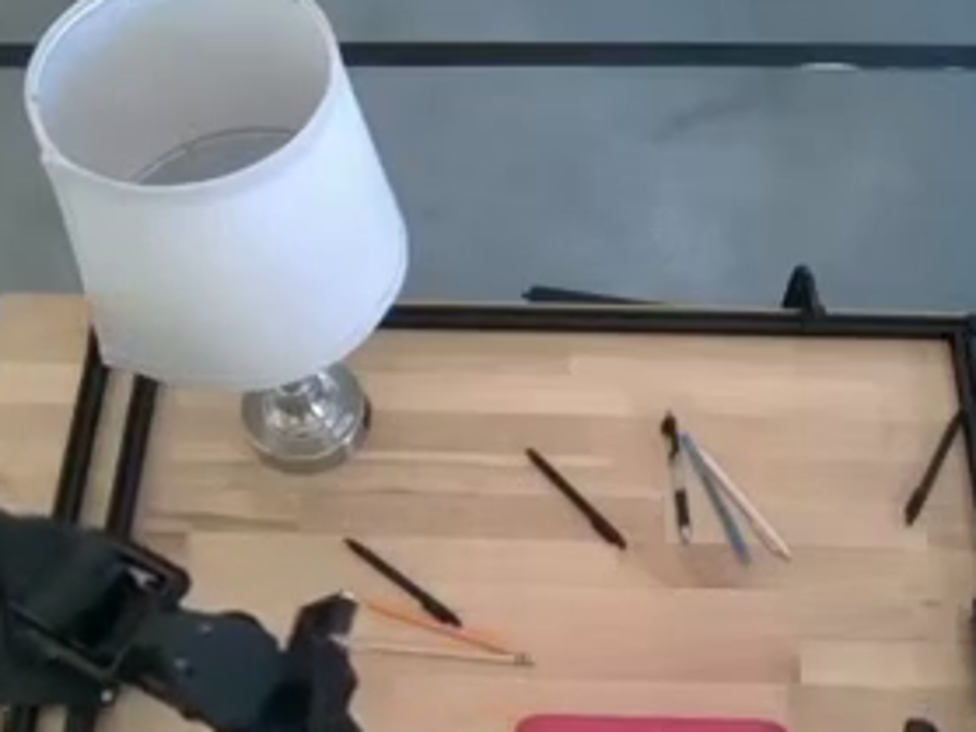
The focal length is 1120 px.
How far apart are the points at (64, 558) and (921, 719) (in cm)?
60.4
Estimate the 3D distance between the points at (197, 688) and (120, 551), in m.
0.112
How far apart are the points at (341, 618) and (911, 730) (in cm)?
42.6
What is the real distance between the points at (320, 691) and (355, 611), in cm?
10.4
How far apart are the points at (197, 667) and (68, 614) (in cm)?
9.4
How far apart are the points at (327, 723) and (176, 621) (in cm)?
12.3
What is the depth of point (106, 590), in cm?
67.2
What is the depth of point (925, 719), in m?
0.825
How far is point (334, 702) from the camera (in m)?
0.700
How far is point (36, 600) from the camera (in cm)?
65.5
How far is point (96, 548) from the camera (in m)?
0.671
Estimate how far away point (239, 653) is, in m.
0.642
